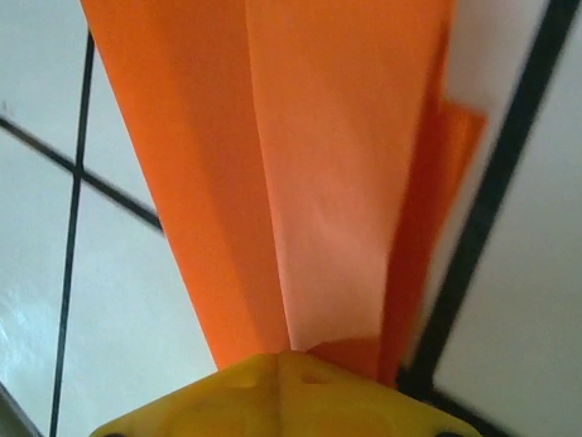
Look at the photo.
Prompt: distance from camera to the paper plane at 293,116?
Options: 6.5 inches | 3.2 inches | 27.4 inches | 13.4 inches
Response: 3.2 inches

Prompt: distance from camera to point 203,238?
Options: 1.9 inches | 4.0 inches
Response: 4.0 inches

Prompt: distance from camera to point 166,176?
Options: 0.6 inches | 4.2 inches | 2.1 inches | 1.1 inches
Response: 4.2 inches

Prompt: distance from camera to point 73,168?
Options: 5.2 inches | 2.7 inches
Response: 5.2 inches

Prompt: distance from camera to point 303,182?
Options: 3.3 inches | 5.0 inches
Response: 3.3 inches

Prompt: distance from camera to point 184,418?
Options: 4.1 inches | 2.8 inches
Response: 2.8 inches

Prompt: Which is farther out, point 109,278 or point 287,163?
Options: point 109,278 | point 287,163
Response: point 109,278

Prompt: I want to know how far point 73,168 is from the paper plane at 293,116.
Options: 3.1 inches | 5.7 inches | 10.6 inches | 1.7 inches
Response: 3.1 inches

